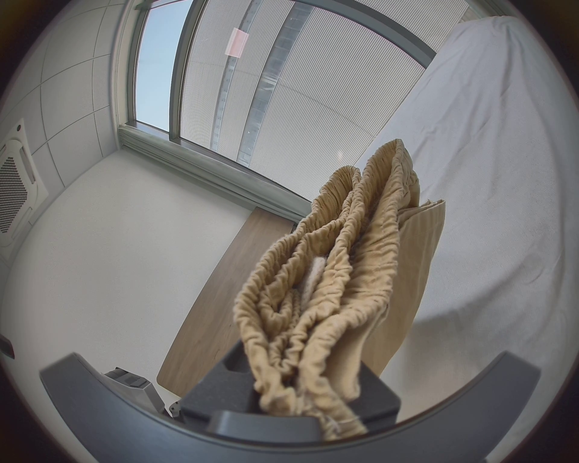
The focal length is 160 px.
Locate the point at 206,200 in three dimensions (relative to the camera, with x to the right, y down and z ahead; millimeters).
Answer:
(-776, -290, 1350)

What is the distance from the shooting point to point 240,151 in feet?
4.093

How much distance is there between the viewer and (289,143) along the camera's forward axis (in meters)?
1.084

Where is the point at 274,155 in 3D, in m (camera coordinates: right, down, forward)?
(-0.117, -0.613, 1.188)

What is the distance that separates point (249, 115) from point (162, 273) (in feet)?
4.262

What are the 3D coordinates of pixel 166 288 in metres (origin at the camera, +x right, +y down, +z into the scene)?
(-0.789, 0.364, 0.821)

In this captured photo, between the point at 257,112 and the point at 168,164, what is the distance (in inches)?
41.32

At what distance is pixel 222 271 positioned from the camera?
0.997 metres

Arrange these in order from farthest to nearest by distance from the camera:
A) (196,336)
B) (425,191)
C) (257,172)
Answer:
(257,172) → (196,336) → (425,191)

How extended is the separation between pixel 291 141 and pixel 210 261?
1059 mm

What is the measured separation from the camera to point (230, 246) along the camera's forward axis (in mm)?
1125

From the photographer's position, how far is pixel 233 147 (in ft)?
4.074

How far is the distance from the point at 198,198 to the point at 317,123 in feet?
3.921

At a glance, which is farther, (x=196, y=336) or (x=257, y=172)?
(x=257, y=172)

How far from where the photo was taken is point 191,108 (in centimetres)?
104.8

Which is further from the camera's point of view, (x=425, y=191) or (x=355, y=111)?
(x=355, y=111)

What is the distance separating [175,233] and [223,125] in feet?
3.191

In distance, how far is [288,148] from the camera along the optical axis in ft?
3.653

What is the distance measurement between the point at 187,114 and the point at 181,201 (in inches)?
33.33

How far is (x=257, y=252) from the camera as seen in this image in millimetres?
1171

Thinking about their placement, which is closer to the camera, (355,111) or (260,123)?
(355,111)

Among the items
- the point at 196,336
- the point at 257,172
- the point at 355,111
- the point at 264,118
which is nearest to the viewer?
the point at 196,336

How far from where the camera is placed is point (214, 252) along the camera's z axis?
1.095 metres
